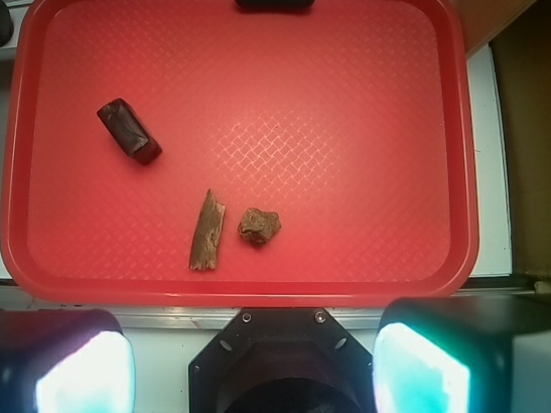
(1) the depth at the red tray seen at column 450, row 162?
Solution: 32.1 cm
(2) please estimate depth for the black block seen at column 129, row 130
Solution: 26.8 cm
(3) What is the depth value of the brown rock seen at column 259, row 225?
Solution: 28.8 cm
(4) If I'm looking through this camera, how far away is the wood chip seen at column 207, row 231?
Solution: 28.9 cm
